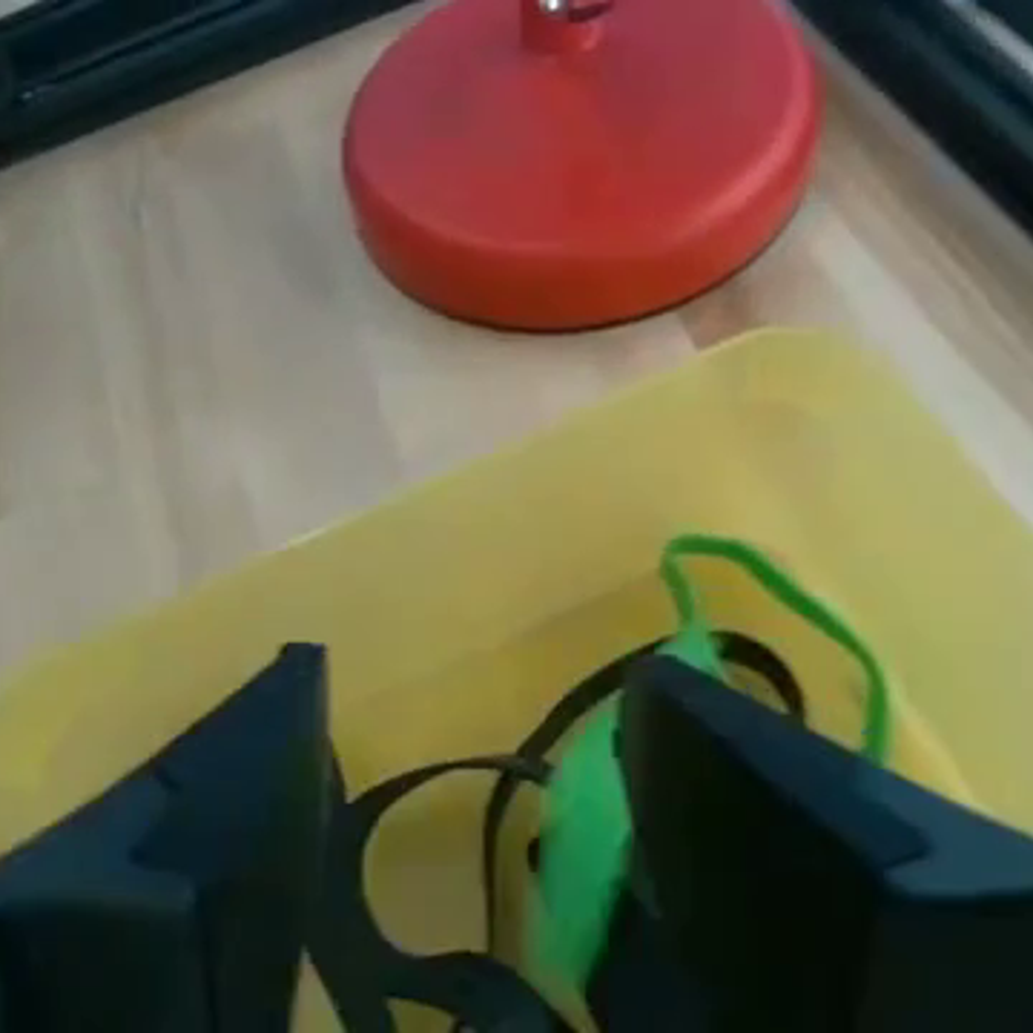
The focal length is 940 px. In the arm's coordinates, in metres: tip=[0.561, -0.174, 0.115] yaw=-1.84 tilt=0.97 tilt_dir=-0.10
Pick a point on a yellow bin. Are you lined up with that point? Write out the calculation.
Yellow bin: at (472, 592)
Where the gripper would land, going straight down: (559, 855)
Error right in the picture ≈ -0.015 m
Error up in the picture ≈ 0.063 m
Picture right, in the arm's axes = (cos(yaw), sin(yaw)) = (cos(-1.84), sin(-1.84)) = (-0.266, -0.964)
Picture up, in the arm's axes = (-sin(yaw), cos(yaw)) = (0.964, -0.266)
Move = error right · picture right + error up · picture up = -0.015 · (-0.266, -0.964) + 0.063 · (0.964, -0.266) = (0.065, -0.002) m
Goal = tip + move = (0.561, -0.174) + (0.065, -0.002) = (0.626, -0.176) m
Length of the move = √(0.065² + (-0.002)²) = 0.065 m
Lined up (within 0.02 m)? 0.065 ≥ 0.02, so no
